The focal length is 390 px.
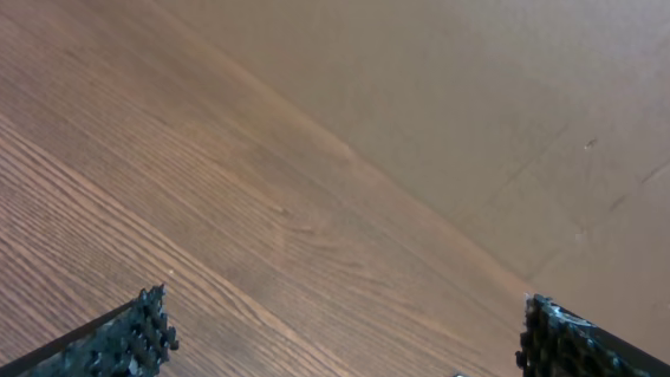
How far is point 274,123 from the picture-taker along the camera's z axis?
1.769 feet

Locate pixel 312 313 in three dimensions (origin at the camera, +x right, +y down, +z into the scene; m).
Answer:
(-0.018, 0.104, 0.323)

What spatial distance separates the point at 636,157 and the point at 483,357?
38.1 centimetres

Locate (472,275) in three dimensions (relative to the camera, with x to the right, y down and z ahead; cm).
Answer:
(19.3, 12.3, 53.3)

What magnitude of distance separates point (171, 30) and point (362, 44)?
0.932ft

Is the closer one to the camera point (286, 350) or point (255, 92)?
point (286, 350)

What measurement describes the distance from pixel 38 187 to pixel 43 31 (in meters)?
0.227

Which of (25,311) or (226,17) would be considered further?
(226,17)

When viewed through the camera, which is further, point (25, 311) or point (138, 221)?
point (138, 221)

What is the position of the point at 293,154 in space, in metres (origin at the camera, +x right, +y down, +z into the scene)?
(-0.053, -0.045, 0.504)

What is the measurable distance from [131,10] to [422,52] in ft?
1.378

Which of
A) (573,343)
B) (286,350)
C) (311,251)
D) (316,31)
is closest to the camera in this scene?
(573,343)

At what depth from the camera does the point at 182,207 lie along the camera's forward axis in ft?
1.082

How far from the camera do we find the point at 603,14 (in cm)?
48.4

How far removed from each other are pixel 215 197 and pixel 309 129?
25.8 centimetres

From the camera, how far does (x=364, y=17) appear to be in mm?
556

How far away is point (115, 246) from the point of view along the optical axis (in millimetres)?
269

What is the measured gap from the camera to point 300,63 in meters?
0.604

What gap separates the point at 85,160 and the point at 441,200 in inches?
19.51

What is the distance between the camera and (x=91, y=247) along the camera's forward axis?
259mm

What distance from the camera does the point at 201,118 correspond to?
443 mm

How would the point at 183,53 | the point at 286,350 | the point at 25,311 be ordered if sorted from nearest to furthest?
the point at 25,311 → the point at 286,350 → the point at 183,53

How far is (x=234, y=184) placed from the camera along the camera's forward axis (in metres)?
0.391
